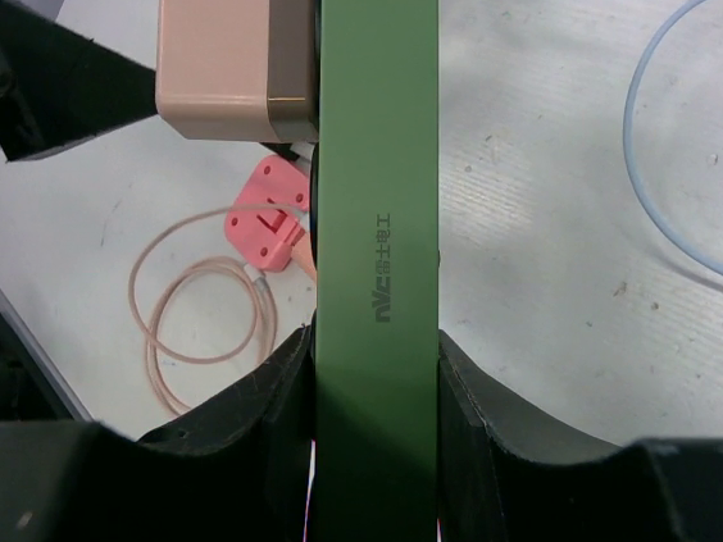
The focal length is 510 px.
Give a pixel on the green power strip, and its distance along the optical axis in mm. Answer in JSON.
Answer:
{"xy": [376, 222], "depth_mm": 116}

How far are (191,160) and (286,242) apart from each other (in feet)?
0.46

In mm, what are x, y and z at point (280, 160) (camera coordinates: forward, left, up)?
(318, 51, 69)

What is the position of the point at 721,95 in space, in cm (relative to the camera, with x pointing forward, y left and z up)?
(20.8, -15.2, 7.4)

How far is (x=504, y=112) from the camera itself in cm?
25.9

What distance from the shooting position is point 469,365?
0.11 metres

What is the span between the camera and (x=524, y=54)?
0.26m

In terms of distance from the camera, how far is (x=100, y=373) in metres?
0.41

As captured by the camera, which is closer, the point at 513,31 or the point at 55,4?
the point at 513,31

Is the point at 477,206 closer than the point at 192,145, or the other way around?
the point at 477,206

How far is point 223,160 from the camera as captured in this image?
371 millimetres

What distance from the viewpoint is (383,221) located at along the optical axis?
0.381 feet

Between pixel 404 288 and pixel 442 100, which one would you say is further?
pixel 442 100

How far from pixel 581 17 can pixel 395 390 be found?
22.6 cm

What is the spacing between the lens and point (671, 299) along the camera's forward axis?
0.20 meters

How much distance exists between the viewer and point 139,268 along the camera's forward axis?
40.2 cm

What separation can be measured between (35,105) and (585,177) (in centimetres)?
23.6

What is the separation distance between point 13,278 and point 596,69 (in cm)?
54.9
